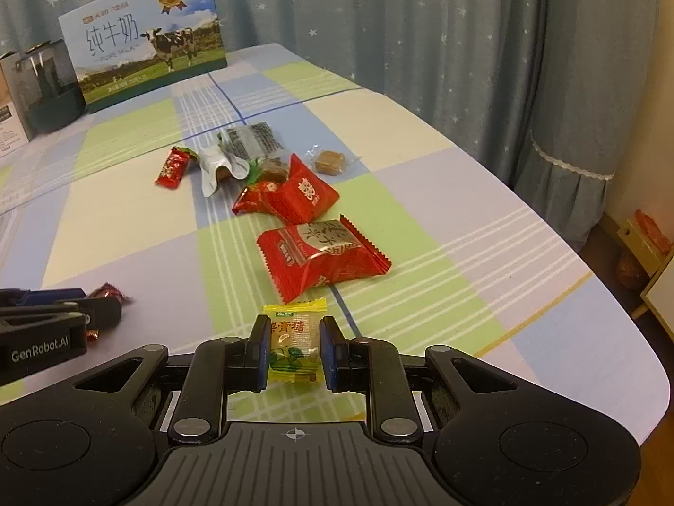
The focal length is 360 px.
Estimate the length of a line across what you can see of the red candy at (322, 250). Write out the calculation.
True span ≈ 3.5 cm
Edge pixels: (315, 223), (332, 282)
Span in pixels = √((332 - 315)² + (282 - 223)²) = 61 px
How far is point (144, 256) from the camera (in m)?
0.254
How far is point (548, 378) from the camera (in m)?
0.143
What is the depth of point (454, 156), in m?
0.297
